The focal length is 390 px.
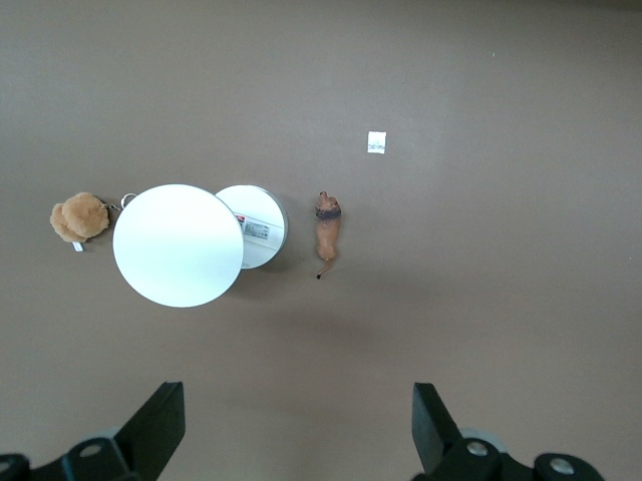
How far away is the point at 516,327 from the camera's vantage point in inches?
22.71

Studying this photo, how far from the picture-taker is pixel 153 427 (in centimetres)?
12.3

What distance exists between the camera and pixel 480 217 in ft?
1.824

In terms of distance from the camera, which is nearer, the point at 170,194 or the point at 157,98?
the point at 170,194

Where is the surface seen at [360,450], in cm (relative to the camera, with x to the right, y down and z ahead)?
(5.8, 32.9, 61.9)

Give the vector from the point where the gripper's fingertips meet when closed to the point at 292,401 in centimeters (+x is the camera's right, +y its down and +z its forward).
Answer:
(-4.0, 18.5, 44.8)

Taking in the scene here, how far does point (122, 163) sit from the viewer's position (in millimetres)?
570

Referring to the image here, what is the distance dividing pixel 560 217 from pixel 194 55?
0.567 meters

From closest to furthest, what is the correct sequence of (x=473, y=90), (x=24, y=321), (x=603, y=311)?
(x=473, y=90), (x=603, y=311), (x=24, y=321)

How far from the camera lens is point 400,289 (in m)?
0.577

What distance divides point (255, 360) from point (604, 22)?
2.228ft

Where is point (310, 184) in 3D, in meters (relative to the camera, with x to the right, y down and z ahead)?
(-0.020, -0.087, 0.562)

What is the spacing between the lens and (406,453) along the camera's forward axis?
0.615m

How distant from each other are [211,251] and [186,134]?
0.907 ft

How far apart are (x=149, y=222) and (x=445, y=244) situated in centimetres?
39.7

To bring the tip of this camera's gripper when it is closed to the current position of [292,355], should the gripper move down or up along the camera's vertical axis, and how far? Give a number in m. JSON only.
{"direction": "down", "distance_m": 0.109}

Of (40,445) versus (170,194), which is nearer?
(170,194)

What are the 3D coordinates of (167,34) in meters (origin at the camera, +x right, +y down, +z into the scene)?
(-0.220, -0.295, 0.540)

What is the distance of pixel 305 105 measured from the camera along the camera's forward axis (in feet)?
1.790

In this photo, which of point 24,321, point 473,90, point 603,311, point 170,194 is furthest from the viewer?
point 24,321

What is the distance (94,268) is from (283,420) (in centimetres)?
38.0

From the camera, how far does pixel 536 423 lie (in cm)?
59.7

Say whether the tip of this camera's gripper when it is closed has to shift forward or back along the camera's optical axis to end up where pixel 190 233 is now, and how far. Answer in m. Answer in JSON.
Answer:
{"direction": "forward", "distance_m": 0.190}

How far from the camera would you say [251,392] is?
2.015 feet

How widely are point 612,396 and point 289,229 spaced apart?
0.550 m

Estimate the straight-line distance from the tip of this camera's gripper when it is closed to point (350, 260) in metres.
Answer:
0.416
